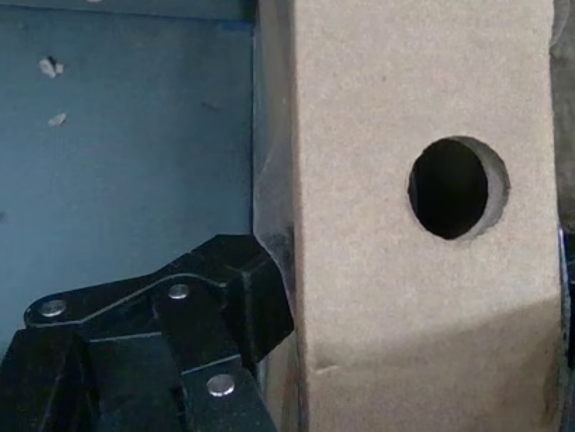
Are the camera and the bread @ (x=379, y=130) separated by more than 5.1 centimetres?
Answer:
not in this picture
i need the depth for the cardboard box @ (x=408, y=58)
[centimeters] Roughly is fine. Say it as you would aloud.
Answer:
eleven centimetres
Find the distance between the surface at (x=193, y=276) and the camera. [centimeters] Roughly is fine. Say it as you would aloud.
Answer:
twelve centimetres
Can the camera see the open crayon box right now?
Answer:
no
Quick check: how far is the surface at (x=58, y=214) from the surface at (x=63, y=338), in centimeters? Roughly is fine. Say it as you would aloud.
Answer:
twenty centimetres
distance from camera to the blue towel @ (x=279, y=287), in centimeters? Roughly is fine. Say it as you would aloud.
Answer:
blue towel not visible
